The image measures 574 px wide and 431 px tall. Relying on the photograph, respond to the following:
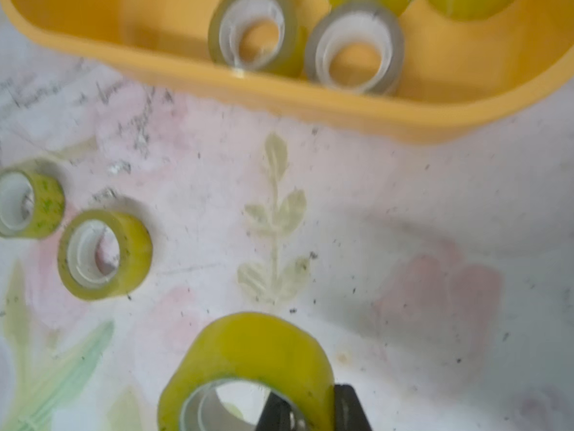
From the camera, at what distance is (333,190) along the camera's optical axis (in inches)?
6.71

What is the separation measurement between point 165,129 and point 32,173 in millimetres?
87

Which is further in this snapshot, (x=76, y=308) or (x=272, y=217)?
(x=76, y=308)

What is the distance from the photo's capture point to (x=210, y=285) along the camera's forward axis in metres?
0.18

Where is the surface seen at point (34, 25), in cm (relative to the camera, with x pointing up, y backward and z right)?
(7.7, -15.0, -10.9)

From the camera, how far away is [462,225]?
15.1 cm

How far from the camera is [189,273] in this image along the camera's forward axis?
0.622 feet

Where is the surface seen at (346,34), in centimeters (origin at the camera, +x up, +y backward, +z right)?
(8.3, -16.0, 3.0)

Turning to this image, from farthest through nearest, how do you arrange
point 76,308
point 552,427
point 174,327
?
point 76,308 > point 174,327 > point 552,427

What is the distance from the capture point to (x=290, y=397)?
0.08 meters

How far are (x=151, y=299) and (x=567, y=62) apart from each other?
20.9cm

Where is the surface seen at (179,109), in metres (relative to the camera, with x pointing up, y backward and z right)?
(0.059, -0.201, -0.064)

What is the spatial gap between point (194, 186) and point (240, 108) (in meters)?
0.05

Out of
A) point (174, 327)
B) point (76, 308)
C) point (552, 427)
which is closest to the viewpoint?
point (552, 427)

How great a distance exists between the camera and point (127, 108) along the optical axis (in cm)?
21.3

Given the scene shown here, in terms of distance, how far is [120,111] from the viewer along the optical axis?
0.21 m

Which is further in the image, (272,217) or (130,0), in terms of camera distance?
(130,0)

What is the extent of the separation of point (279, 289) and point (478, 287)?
9.7 centimetres

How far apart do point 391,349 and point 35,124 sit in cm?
26.2

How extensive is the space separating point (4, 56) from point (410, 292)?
0.31m

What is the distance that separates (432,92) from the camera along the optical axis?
0.518 feet

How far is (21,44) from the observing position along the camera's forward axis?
24.4 cm

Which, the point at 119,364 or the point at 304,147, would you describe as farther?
the point at 119,364
